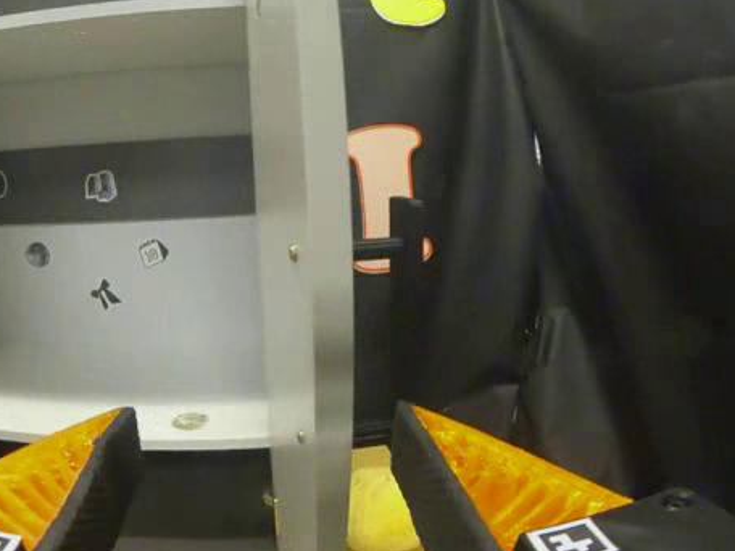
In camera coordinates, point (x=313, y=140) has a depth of 16.3 cm.
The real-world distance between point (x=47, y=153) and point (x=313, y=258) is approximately 59.2 cm.
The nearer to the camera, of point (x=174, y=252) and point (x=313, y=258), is point (x=313, y=258).
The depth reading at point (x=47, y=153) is 57.3 cm.
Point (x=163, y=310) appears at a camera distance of 67.0 cm.
